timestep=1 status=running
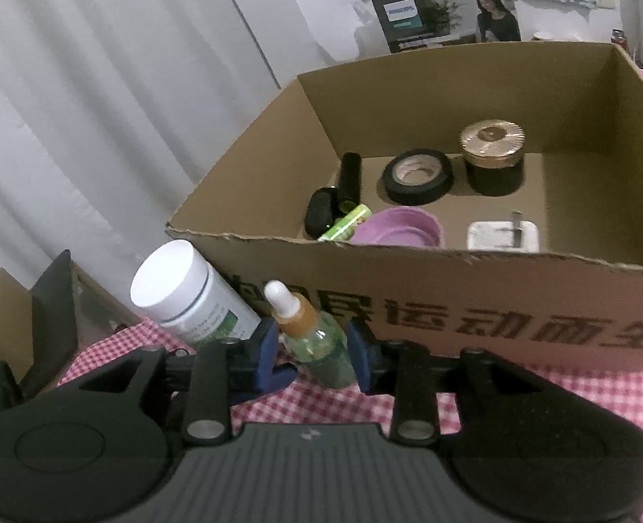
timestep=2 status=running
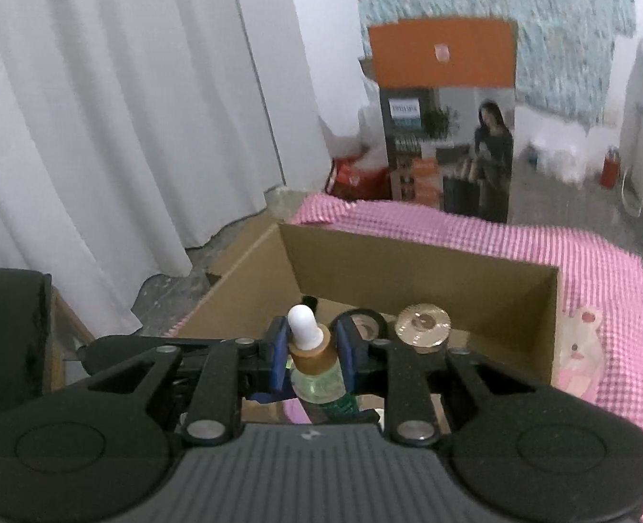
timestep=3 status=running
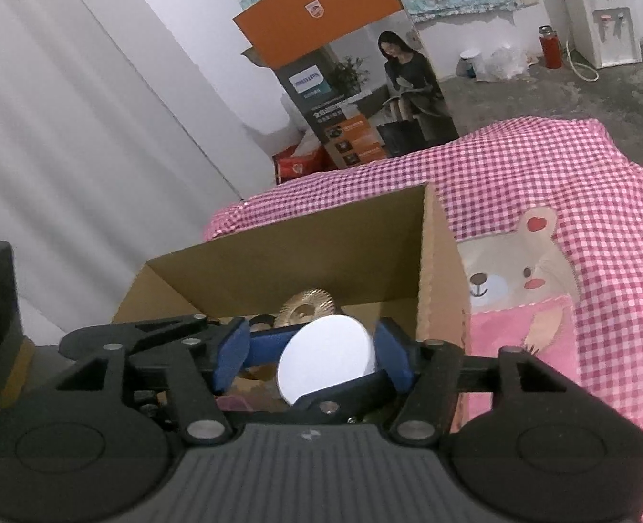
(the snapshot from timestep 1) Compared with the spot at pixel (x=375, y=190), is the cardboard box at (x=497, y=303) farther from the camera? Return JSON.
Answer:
{"estimate": false}
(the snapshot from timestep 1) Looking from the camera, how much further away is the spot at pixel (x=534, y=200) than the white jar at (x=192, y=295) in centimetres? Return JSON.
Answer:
{"estimate_cm": 6.0}
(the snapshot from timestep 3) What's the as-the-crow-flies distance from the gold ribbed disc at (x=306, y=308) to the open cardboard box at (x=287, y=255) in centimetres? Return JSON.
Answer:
{"estimate_cm": 4.5}
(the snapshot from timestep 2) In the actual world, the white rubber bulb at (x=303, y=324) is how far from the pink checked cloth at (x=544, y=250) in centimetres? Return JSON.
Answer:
{"estimate_cm": 46.2}
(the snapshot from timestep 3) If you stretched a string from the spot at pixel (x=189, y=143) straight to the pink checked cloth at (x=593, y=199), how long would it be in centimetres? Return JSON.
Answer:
{"estimate_cm": 156.7}
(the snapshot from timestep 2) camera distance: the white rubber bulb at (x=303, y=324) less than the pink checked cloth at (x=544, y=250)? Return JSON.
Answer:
{"estimate": true}
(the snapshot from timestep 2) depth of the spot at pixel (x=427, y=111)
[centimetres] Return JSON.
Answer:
{"estimate_cm": 105.3}
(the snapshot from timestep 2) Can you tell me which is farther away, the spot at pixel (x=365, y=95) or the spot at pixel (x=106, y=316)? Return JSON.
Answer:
{"estimate": "spot at pixel (x=365, y=95)"}
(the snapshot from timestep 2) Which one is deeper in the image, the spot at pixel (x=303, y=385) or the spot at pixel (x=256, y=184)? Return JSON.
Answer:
{"estimate": "spot at pixel (x=256, y=184)"}
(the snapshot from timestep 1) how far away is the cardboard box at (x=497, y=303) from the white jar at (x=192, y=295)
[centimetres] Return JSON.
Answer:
{"estimate_cm": 16.0}
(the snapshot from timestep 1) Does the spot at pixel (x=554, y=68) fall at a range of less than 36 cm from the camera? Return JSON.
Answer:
{"estimate": true}
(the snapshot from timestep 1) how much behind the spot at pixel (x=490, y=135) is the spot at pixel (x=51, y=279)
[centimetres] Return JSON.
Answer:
{"estimate_cm": 40.6}
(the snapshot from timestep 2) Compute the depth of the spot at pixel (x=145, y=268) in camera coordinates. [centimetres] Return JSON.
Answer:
{"estimate_cm": 128.4}
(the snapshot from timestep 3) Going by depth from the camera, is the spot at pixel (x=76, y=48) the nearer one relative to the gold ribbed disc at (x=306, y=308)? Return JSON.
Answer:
{"estimate": false}
